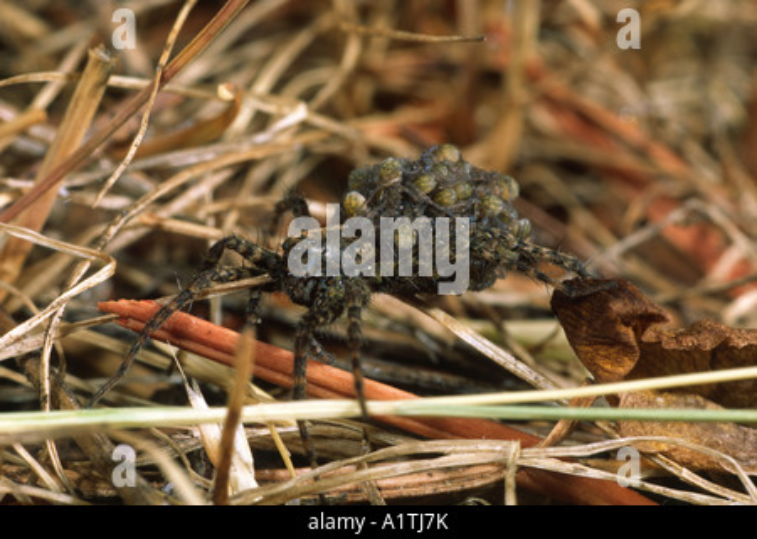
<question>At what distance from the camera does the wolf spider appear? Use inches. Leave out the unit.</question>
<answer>1.3</answer>
